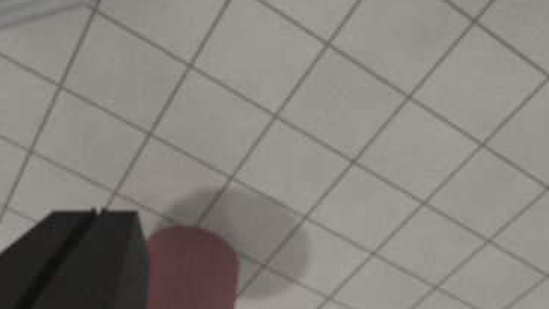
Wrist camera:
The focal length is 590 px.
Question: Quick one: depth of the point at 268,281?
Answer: About 29.1 cm.

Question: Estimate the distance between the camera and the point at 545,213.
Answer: About 24.5 cm.

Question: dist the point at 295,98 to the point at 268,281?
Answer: About 10.4 cm.

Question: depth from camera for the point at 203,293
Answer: About 24.5 cm.

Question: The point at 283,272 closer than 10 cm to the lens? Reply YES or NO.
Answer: NO.

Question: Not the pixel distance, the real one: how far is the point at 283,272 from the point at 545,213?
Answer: About 12.5 cm.

